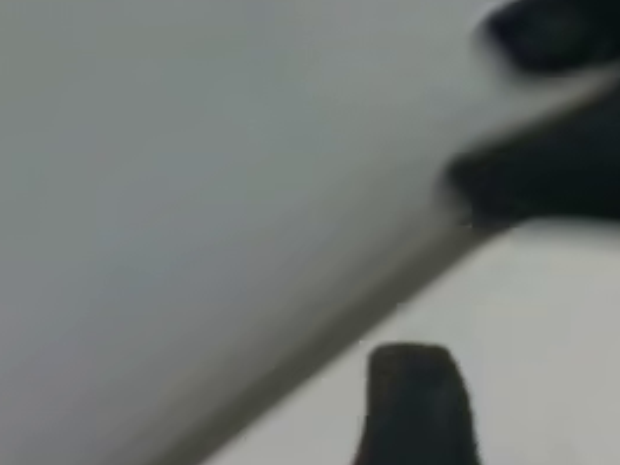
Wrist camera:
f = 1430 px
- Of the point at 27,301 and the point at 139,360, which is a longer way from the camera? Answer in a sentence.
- The more distant is the point at 139,360.
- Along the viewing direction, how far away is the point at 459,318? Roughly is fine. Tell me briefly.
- About 32 inches.
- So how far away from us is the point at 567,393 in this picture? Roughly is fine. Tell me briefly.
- 31 inches or so.
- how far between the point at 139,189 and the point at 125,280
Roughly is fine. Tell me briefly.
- roughly 2 inches
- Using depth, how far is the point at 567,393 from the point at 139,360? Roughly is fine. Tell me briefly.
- Looks like 9 inches.
